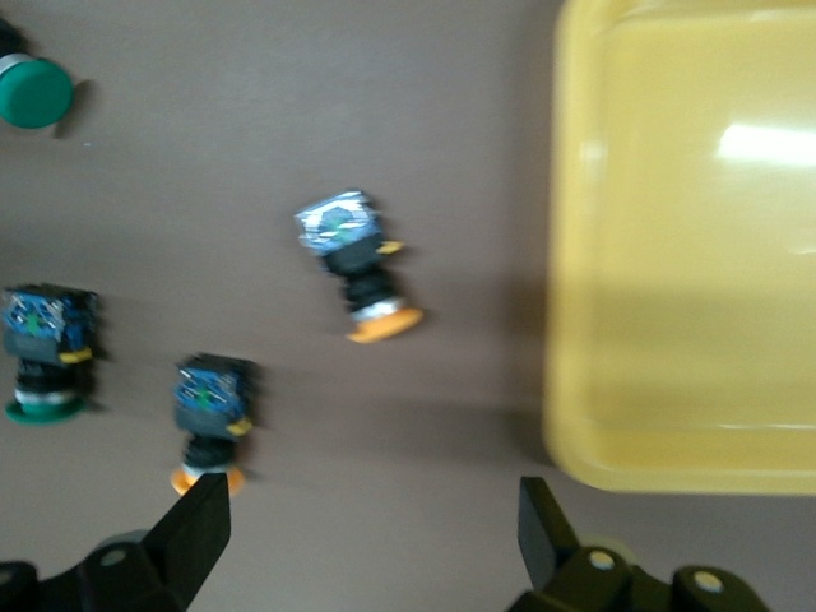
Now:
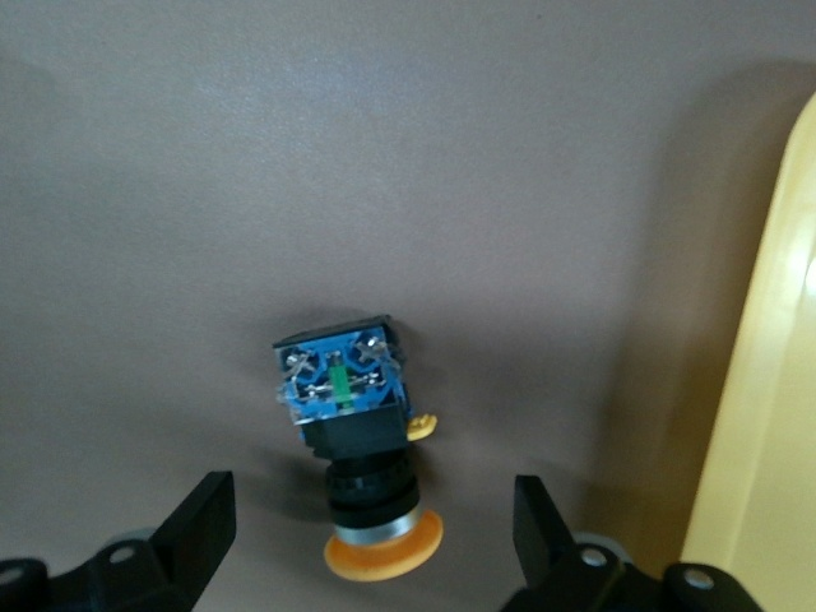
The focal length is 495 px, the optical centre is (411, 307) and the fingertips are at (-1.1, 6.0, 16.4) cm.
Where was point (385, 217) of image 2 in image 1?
[349, 131]
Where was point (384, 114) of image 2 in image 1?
[336, 66]
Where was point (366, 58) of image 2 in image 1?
[319, 32]
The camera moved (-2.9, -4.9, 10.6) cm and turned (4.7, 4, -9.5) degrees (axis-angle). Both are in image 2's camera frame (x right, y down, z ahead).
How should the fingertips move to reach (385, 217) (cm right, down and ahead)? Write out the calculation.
In image 1: (349, 131)
Lens distortion: small
With the camera's turn undone = (349, 131) rotated by (-4.7, -4, 9.5) degrees = (342, 164)
Disparity in y = 164 - 217 = -53 px
Pixels from centre = 164 - 307 = -143 px
Depth = (focal length * move down - pixels from centre * move ahead) / disparity = (495 * (-4.9) - (-143) * 10.6) / (-53) = (-2425.5 - (-1515.8)) / (-53) = -909.7 / (-53) = 17.2 cm
Right of the camera = (x - centre x) * depth / focal length = (385 - 411) * 17.2 / 495 = -0.9 cm
Down from the camera = (y - centre y) * depth / focal length = (217 - 307) * 17.2 / 495 = -3.1 cm
Offset = (right, down, depth) - fingertips = (-0.9, -3.1, 17.2) - (-1.1, 6.0, 16.4) = (0.2, -9.1, 0.8) cm
If I closed now, would that point be between the fingertips? no
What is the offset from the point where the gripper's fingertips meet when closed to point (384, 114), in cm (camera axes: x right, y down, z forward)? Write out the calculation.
In image 1: (336, 66)
Lens distortion: small
With the camera's turn undone = (336, 66) rotated by (-4.7, -4, 9.5) degrees = (340, 101)
Disparity in x = 340 - 384 = -44 px
Pixels from centre = 340 - 411 = -71 px
Depth = (focal length * move right - pixels from centre * move ahead) / disparity = (495 * (-2.9) - (-71) * 10.6) / (-44) = (-1435.5 - (-752.6)) / (-44) = -682.9 / (-44) = 15.5 cm
Right of the camera = (x - centre x) * depth / focal length = (384 - 411) * 15.5 / 495 = -0.8 cm
Down from the camera = (y - centre y) * depth / focal length = (114 - 307) * 15.5 / 495 = -6.0 cm
Offset = (right, down, depth) - fingertips = (-0.8, -6.0, 15.5) - (-1.1, 6.0, 16.4) = (0.3, -12.0, -0.9) cm
If I closed now, would that point be between the fingertips? no
